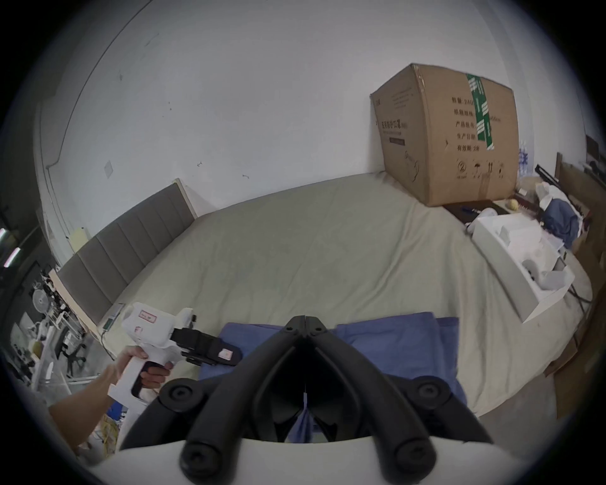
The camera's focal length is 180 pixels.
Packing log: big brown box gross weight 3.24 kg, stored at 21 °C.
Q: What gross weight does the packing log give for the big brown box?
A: The log lists its gross weight as 3.24 kg.
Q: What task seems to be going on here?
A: Folding blue fabric on a bed
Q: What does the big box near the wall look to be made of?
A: Corrugated cardboard
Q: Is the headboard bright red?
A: No, it's grey
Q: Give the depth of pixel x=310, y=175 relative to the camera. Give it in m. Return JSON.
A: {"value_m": 1.137}
